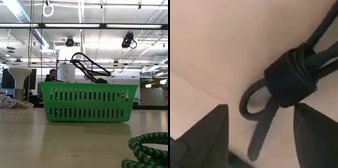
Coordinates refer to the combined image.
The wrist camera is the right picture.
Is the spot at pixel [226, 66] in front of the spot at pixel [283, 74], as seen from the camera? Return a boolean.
False

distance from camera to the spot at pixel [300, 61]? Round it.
About 10 cm.

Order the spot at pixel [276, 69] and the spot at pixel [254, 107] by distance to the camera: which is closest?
The spot at pixel [276, 69].

